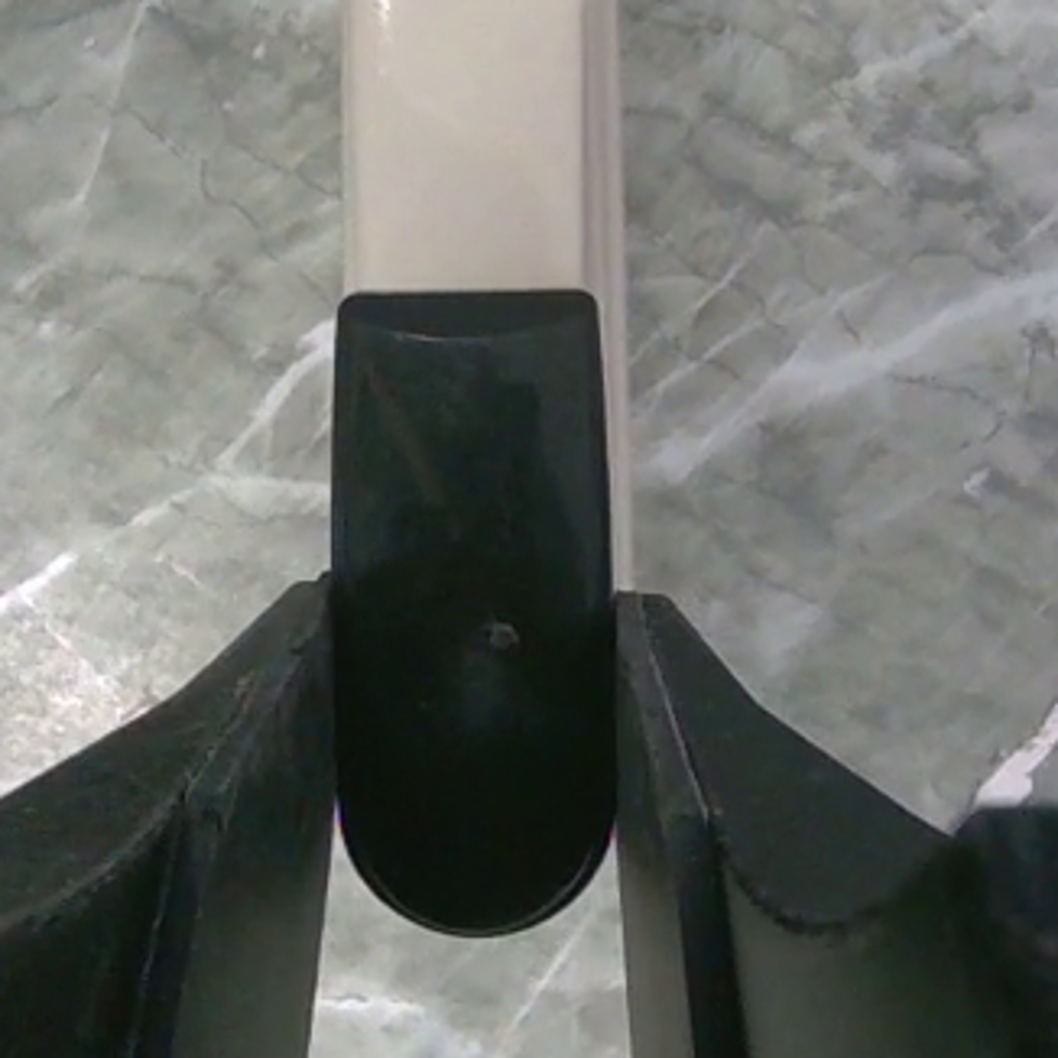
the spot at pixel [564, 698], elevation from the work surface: 2.0 inches
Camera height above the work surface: 7.2 inches
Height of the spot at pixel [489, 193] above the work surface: 1.5 inches
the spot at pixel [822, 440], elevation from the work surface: 0.0 inches
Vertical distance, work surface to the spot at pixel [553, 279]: 1.6 inches
